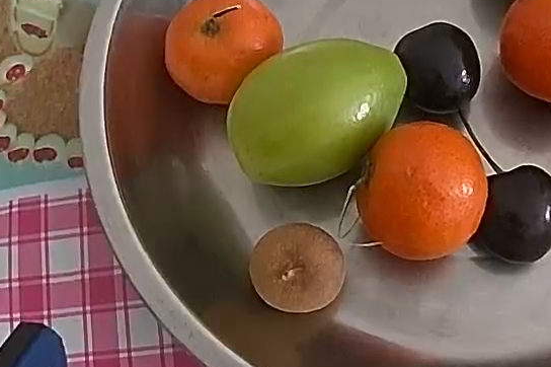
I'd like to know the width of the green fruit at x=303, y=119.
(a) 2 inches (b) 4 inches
(a) 2 inches
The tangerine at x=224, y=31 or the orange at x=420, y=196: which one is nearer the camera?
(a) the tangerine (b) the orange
(b) the orange
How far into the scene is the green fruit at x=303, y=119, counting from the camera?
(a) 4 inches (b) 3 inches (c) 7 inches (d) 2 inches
(c) 7 inches
